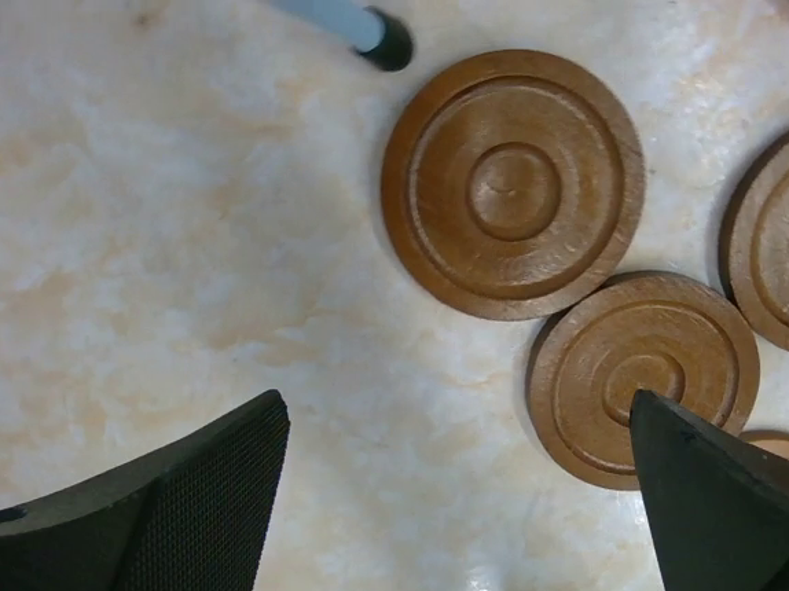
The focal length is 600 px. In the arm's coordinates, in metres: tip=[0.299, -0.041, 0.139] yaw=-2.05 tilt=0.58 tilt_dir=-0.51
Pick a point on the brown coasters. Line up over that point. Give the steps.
Brown coasters: at (513, 183)
Spot straight below the gripper: (452, 300)
Error right in the picture ≈ 0.025 m
Error up in the picture ≈ 0.050 m
Picture right, in the arm's axes = (cos(yaw), sin(yaw)) = (cos(-2.05), sin(-2.05)) = (-0.461, -0.887)
Picture up, in the arm's axes = (-sin(yaw), cos(yaw)) = (0.887, -0.461)
Move = error right * picture right + error up * picture up = 0.025 * (-0.461, -0.887) + 0.050 * (0.887, -0.461) = (0.033, -0.045) m
Target = tip + move = (0.299, -0.041) + (0.033, -0.045) = (0.332, -0.086) m
Length of the move = sqrt(0.033^2 + (-0.045)^2) = 0.056 m
Lined up before moving (within 0.02 m)? 0.056 >= 0.02, so no
